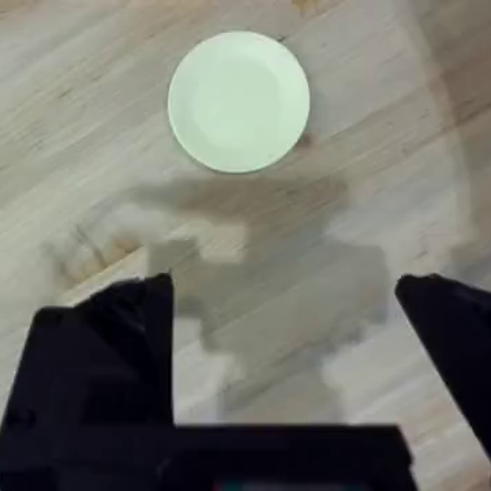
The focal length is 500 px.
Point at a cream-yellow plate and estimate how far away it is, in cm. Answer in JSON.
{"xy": [239, 94], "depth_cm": 40.7}
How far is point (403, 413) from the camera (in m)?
0.408
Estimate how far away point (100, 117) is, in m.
0.421
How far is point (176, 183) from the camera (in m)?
0.417
